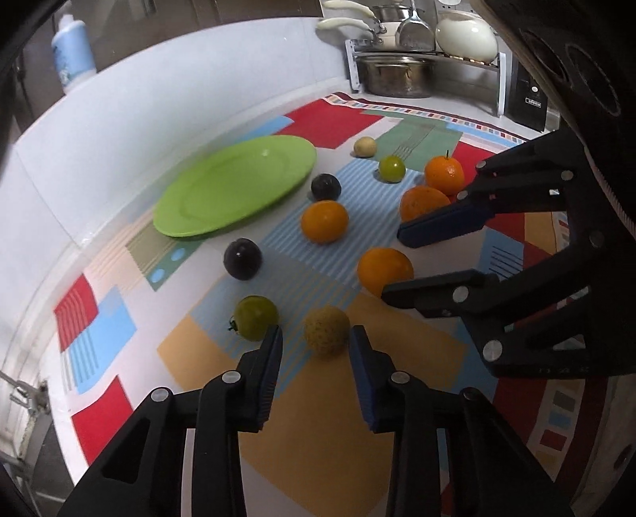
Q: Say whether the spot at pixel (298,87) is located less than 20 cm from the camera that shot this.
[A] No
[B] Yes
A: [A]
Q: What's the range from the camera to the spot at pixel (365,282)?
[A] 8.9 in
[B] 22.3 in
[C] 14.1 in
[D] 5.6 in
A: [D]
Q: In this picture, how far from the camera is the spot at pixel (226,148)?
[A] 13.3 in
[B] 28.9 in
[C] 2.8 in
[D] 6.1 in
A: [A]
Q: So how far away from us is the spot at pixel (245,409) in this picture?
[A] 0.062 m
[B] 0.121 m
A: [A]
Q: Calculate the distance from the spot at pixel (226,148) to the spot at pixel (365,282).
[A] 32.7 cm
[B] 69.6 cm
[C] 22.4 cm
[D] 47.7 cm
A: [A]
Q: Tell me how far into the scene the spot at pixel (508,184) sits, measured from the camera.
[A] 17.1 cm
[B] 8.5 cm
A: [B]
